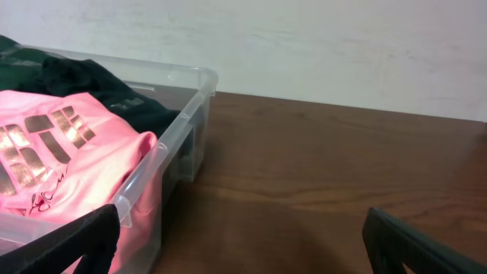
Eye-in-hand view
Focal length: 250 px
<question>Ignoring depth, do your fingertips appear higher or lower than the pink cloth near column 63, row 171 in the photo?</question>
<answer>Lower</answer>
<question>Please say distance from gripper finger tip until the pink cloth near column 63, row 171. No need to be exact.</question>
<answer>Roughly 7 inches</answer>
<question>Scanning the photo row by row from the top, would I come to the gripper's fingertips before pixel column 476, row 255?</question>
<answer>Yes</answer>
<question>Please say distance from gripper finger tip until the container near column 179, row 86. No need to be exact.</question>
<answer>Roughly 12 inches</answer>
